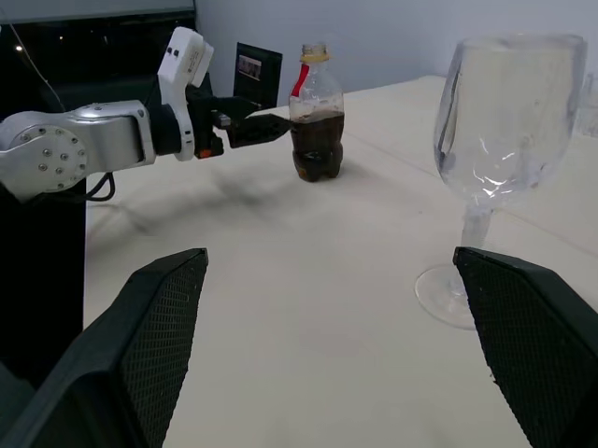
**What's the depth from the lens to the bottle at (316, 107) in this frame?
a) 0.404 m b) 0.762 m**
a) 0.404 m

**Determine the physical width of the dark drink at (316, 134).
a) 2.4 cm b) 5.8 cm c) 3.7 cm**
b) 5.8 cm

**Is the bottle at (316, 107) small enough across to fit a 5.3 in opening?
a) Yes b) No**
a) Yes

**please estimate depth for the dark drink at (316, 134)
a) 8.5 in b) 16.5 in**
b) 16.5 in

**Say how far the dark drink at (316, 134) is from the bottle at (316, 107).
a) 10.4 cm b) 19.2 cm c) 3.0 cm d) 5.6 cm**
c) 3.0 cm

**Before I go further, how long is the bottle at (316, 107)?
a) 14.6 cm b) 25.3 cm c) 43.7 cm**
a) 14.6 cm

